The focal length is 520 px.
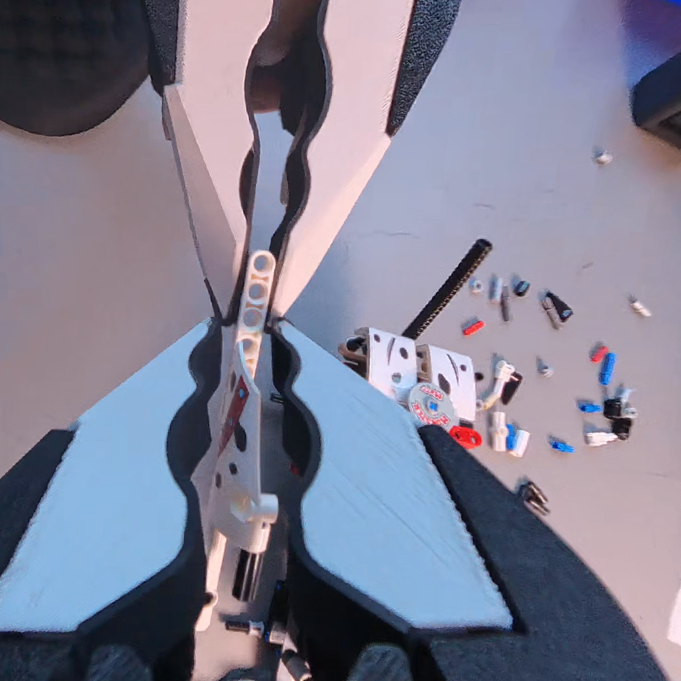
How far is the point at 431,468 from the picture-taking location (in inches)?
3.53

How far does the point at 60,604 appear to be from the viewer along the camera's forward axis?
0.058 m

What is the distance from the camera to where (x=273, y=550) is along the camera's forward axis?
266 mm

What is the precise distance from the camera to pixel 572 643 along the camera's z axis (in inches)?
2.55

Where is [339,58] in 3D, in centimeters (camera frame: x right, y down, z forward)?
(-0.3, -7.6, 15.1)

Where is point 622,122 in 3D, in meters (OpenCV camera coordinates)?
(0.210, -0.165, 0.464)

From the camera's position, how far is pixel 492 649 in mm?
63

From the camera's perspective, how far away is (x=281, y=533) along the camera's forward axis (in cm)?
27.0

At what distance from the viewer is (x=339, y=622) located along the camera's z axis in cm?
6.9

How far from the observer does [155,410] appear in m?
0.094

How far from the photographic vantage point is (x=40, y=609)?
0.057 metres
